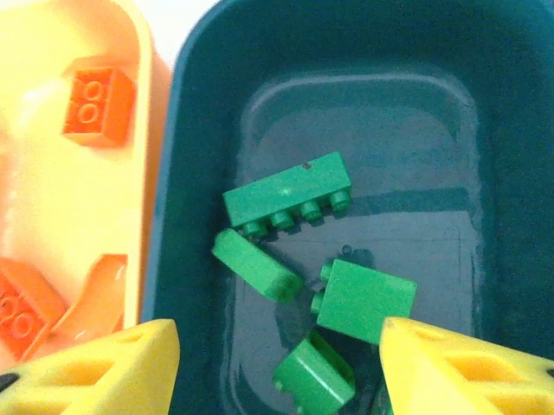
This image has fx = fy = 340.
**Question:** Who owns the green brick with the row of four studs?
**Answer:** Can't tell from the photo.

**Question:** Next, the distance between the long four-stud brick seen at [287, 206] and pixel [384, 50].
**Answer:** 0.102 meters

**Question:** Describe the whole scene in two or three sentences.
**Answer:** A dark teal bin holds several green toy bricks lying scattered on its bottom. To its left is a lighter orange-yellow container with orange bricks in it. Two yellow gripper fingers reach in from the bottom edge of the photo.

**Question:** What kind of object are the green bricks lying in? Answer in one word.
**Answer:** Bin

**Question:** How much distance separates the camera from the short green brick seen at [313, 376]?
**Answer:** 0.155 meters

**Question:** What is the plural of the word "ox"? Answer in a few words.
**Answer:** It's "oxen".

